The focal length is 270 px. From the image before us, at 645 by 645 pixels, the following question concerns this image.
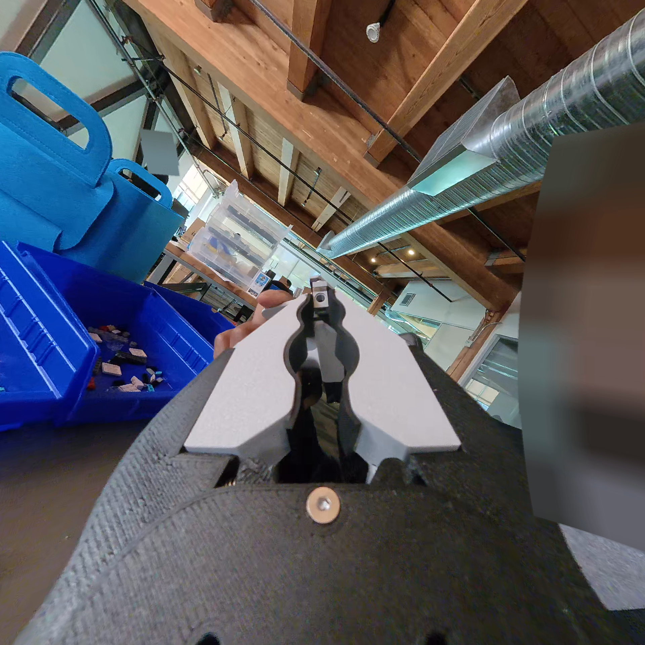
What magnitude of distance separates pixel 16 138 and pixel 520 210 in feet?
13.313

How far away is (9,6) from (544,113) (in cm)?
537.3

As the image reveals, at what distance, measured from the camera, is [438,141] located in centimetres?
213.4

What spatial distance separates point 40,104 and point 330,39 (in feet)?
13.616

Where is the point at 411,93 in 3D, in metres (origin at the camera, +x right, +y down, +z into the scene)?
(0.781, -2.014, 2.378)

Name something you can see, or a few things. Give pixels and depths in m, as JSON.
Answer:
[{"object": "table", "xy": [51, 523], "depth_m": 0.218}]

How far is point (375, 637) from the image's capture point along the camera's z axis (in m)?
0.037

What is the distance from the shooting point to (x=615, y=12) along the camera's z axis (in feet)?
5.003

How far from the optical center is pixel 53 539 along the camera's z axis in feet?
0.687

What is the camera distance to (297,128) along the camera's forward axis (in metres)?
3.423

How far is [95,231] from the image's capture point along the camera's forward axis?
18.12 inches

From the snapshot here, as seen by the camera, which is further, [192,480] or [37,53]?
[37,53]

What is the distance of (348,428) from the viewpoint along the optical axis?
2.98 inches

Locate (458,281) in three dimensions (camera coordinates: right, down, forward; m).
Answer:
(2.156, -0.658, 4.293)

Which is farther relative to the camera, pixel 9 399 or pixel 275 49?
pixel 275 49

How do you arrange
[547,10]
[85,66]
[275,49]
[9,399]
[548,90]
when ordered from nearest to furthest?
[9,399]
[548,90]
[547,10]
[275,49]
[85,66]

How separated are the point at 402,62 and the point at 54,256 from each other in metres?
3.296

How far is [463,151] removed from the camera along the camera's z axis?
162.8 centimetres
